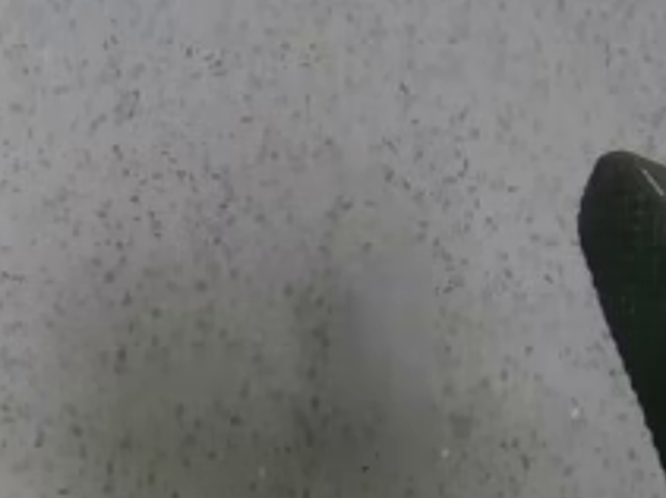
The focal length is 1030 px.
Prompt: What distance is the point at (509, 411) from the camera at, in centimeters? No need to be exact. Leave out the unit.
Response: 35

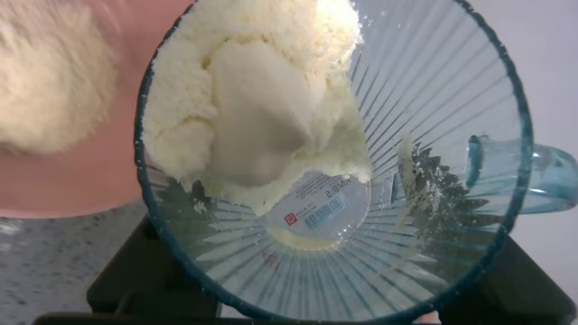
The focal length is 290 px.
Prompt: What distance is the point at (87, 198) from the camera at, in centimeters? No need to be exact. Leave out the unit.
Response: 13

